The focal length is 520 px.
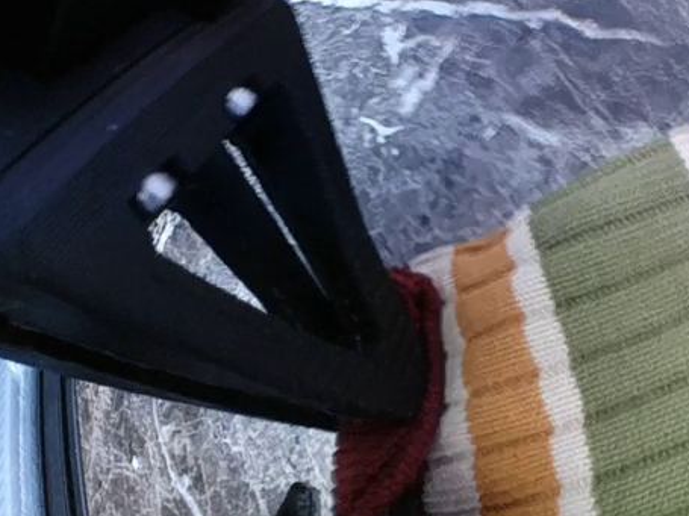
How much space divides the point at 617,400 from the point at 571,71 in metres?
0.077

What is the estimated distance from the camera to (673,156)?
3.20 inches

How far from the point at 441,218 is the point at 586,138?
0.126 feet

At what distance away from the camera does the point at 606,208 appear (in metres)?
0.086

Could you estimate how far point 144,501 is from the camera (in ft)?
0.501

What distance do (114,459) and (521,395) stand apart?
15.8cm

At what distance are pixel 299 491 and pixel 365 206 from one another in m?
0.077

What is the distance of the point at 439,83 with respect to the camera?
13.7cm

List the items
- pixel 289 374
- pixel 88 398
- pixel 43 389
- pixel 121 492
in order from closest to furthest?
pixel 289 374, pixel 121 492, pixel 88 398, pixel 43 389

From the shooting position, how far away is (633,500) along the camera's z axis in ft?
0.213

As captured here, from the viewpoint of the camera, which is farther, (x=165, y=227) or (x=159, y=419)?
(x=165, y=227)

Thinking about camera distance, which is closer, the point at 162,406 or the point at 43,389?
the point at 162,406

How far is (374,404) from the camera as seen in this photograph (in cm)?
8.6

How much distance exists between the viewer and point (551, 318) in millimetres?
86

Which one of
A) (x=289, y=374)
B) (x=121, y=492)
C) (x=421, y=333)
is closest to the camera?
(x=289, y=374)

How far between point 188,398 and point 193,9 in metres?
0.063

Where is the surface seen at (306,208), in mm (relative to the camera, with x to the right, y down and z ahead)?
(-7, -9, 89)

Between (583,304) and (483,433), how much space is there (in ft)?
0.093

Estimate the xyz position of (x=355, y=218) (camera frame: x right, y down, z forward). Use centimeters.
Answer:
(0.2, -0.7, 9.0)

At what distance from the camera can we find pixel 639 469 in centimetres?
6.7

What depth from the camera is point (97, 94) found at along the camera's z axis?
5.2cm

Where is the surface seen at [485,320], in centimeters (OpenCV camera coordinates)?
(2.6, 1.2, 9.4)
